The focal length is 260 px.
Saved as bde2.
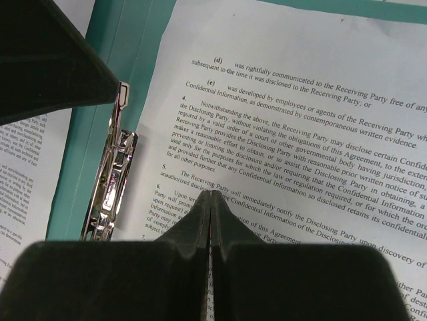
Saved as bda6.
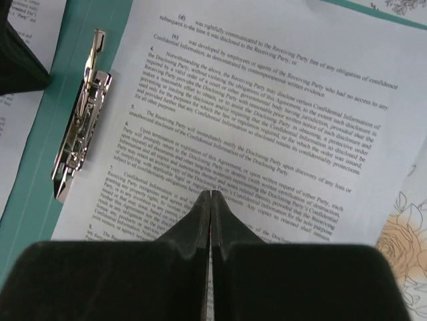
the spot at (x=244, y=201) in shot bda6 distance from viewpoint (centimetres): 18.9
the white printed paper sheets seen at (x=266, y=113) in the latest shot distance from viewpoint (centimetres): 18.6
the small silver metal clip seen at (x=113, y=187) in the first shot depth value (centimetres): 16.0
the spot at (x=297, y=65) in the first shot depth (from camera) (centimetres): 13.9
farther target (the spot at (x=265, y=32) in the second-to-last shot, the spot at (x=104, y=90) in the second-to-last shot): spot at (x=265, y=32) in the second-to-last shot
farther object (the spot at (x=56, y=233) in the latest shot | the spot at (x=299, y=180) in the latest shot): spot at (x=56, y=233) in the latest shot
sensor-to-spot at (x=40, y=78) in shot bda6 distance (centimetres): 18.0
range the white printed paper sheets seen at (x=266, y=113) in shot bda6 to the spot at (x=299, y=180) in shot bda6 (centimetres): 5.2
